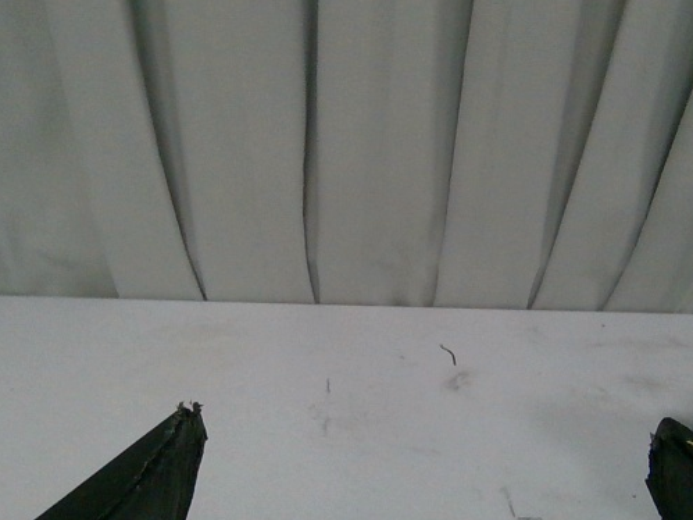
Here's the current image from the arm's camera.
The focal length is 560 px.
the depth at the spot at (439, 488)? Report lengths in centimeters.

40.3

Guess how far the spot at (165, 84) is from the lens. Report lengths in centimeters.

49.6

So how far away from us is the spot at (81, 28) in this picture? Report lengths in centimeters.

45.9

Tell me the distance from the camera to the spot at (111, 332). Report lengths in centimeters.

57.3

Which is closer to the camera if you compare the spot at (396, 346) and the spot at (571, 424)?

spot at (571, 424)

